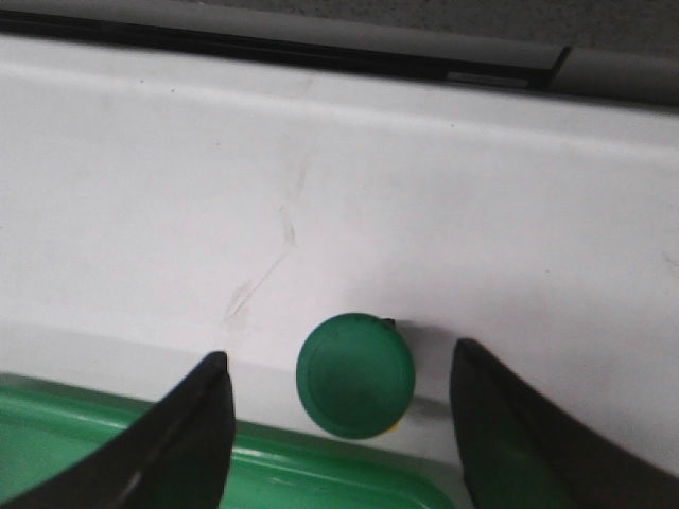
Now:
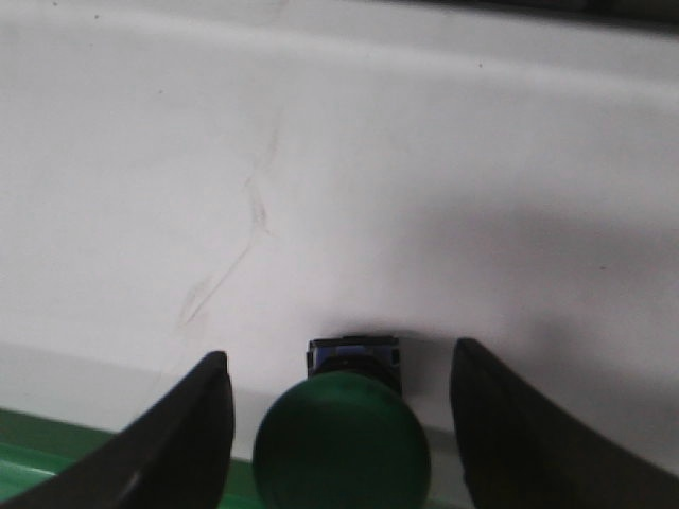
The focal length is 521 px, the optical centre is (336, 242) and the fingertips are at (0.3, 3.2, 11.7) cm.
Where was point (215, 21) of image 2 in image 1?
[260, 95]
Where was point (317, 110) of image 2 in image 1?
[334, 158]
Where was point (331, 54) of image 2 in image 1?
[344, 118]
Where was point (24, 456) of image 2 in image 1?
[99, 412]
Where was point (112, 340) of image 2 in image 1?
[172, 331]
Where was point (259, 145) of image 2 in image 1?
[290, 183]
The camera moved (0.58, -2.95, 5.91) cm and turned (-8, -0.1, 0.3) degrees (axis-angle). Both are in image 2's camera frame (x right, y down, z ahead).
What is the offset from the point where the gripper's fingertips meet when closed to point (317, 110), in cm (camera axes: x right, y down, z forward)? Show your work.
In image 1: (334, 158)
Lens distortion: small
With the camera's turn undone = (334, 158) rotated by (8, 0.1, -0.3) degrees = (334, 81)
Disparity in y = 81 - 110 = -29 px
Pixels from centre = 81 - 242 = -161 px
Depth = (focal length * move down - pixels from centre * move ahead) / disparity = (521 * (-2.95) - (-161) * 5.91) / (-29) = (-1536.95 - (-951.51)) / (-29) = -585.44 / (-29) = 20.2 cm
Right of the camera = (x - centre x) * depth / focal length = (317 - 336) * 20.2 / 521 = -0.7 cm
Down from the camera = (y - centre y) * depth / focal length = (110 - 242) * 20.2 / 521 = -5.1 cm
Offset = (right, down, depth) - fingertips = (-0.7, -5.1, 20.2) - (0.3, 3.2, 11.7) = (-1.0, -8.3, 8.5) cm
Is that point where the fingertips would close? no
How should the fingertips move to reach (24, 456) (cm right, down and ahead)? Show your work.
In image 1: (99, 412)
Lens distortion: small
With the camera's turn undone = (99, 412) rotated by (8, 0.1, -0.3) degrees = (109, 336)
Disparity in y = 336 - 456 = -120 px
Pixels from centre = 336 - 242 = 94 px
Depth = (focal length * move down - pixels from centre * move ahead) / disparity = (521 * (-2.95) - 94 * 5.91) / (-120) = (-1536.95 - 555.54) / (-120) = -2092.49 / (-120) = 17.4 cm
Right of the camera ≈ -10.2 cm
Down from the camera ≈ 7.1 cm
Offset = (right, down, depth) - fingertips = (-10.2, 7.1, 17.4) - (0.3, 3.2, 11.7) = (-10.5, 3.9, 5.7) cm
Is that point where the fingertips would close? no
